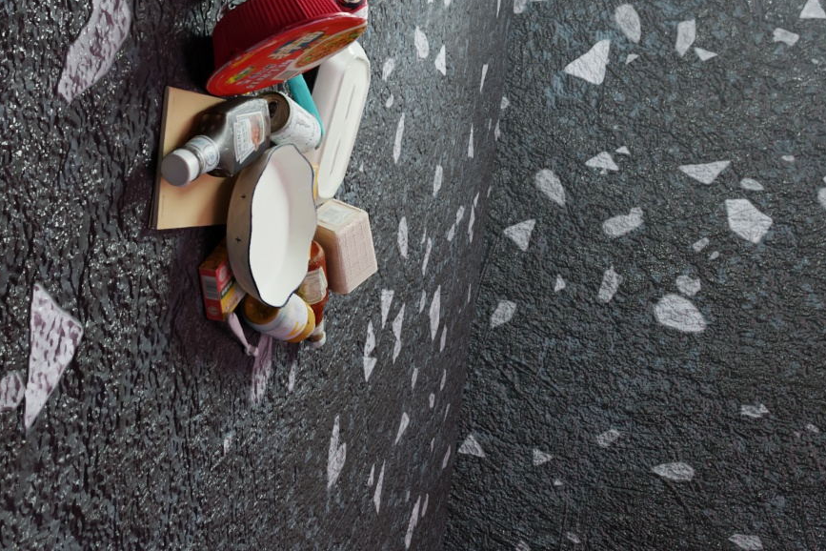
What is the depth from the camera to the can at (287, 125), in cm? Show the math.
Opposite edges: (261, 94), (317, 146)
True size across the line of sight ≈ 10.0 cm
Size in pixels = √((317 - 261)² + (146 - 94)²) = 76 px
Focal length ≈ 870 px
Distance from the camera = focal length × true size / size in pixels = 870 × 10.0 / 76 = 114.5 cm
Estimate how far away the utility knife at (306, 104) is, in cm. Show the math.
Opposite edges: (293, 77), (320, 142)
True size across the line of sight ≈ 9.7 cm
Size in pixels = √((320 - 293)² + (142 - 77)²) = 70 px
Distance from the camera = focal length × true size / size in pixels = 870 × 9.7 / 70 = 120.6 cm
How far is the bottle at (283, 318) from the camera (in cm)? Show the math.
Opposite edges: (244, 318), (315, 318)
True size across the line of sight ≈ 10.0 cm
Size in pixels = 315 - 244 = 71 px
Distance from the camera = focal length × true size / size in pixels = 870 × 10.0 / 71 = 122.5 cm
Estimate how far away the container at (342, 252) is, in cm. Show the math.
Opposite edges: (333, 198), (352, 291)
True size across the line of sight ≈ 14.7 cm
Size in pixels = √((352 - 333)² + (291 - 198)²) = 95 px
Distance from the camera = focal length × true size / size in pixels = 870 × 14.7 / 95 = 134.6 cm
